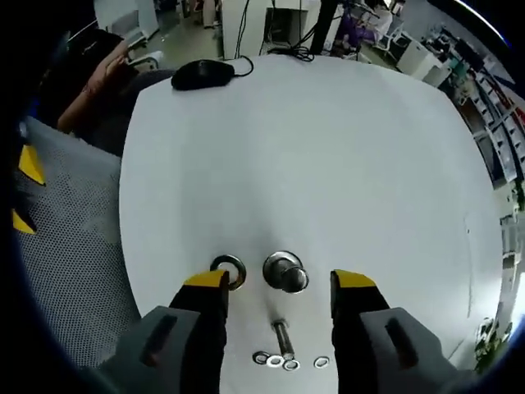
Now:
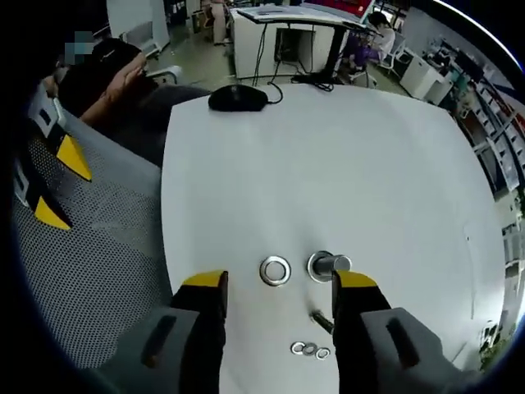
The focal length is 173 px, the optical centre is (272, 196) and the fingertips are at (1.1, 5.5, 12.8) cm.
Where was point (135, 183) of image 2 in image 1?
[96, 176]
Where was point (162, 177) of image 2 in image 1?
[121, 168]
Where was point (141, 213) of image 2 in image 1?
[103, 206]
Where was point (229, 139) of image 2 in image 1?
[189, 119]
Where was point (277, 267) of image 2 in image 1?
[231, 268]
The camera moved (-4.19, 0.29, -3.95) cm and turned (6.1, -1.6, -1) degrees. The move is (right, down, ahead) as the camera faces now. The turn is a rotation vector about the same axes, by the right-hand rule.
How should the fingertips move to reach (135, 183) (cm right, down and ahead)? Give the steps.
Match in image 1: (96, 176)
Lens distortion: too large to triangulate
Estimated depth: about 18.6 cm
Right of the camera: about -19.0 cm
Down from the camera: about -1.9 cm
From the fingertips = (right, down, depth) - fingertips = (-19.0, -1.9, 18.6) - (1.1, 5.5, 12.8) = (-20.1, -7.4, 5.8) cm
Between the fingers? no
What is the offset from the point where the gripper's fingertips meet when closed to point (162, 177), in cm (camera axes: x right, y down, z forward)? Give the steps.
Match in image 1: (121, 168)
Lens distortion: too large to triangulate
Estimated depth: about 22.8 cm
Right of the camera: about -17.1 cm
Down from the camera: about -3.0 cm
From the fingertips = (right, down, depth) - fingertips = (-17.1, -3.0, 22.8) - (1.1, 5.5, 12.8) = (-18.2, -8.5, 10.0) cm
Between the fingers? no
